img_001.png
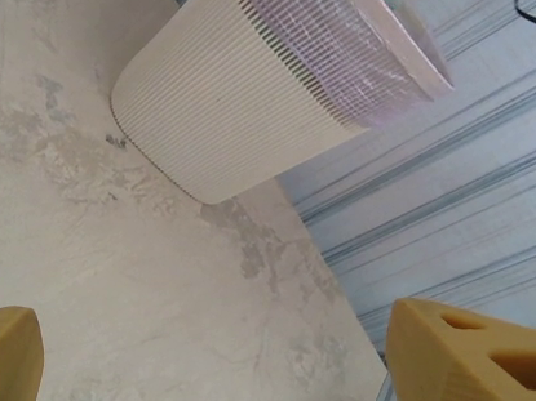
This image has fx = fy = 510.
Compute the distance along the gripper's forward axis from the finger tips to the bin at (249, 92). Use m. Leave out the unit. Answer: 0.362
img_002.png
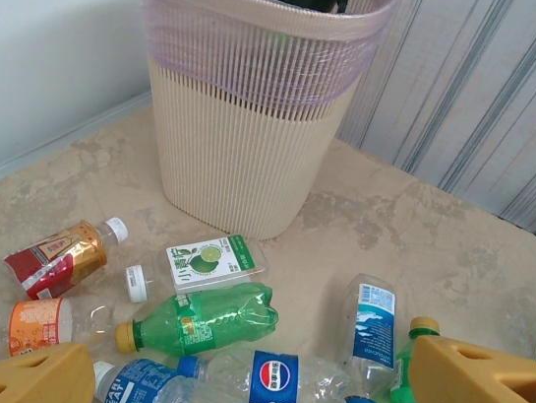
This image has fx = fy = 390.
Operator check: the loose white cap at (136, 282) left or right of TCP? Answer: left
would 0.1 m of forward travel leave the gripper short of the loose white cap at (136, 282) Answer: Yes
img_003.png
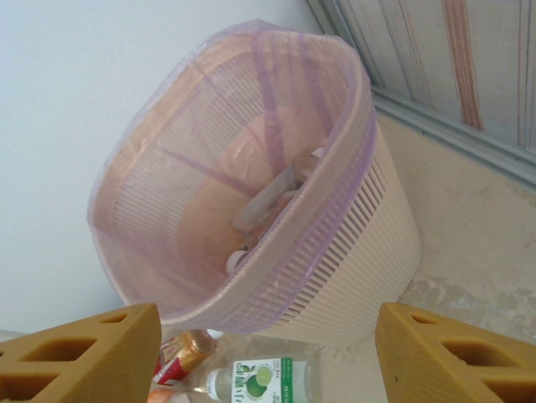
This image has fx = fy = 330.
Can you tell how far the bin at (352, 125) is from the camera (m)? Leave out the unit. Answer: 0.194
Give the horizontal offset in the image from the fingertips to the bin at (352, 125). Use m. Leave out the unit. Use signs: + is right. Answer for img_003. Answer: 0.049
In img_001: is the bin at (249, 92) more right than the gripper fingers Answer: Yes
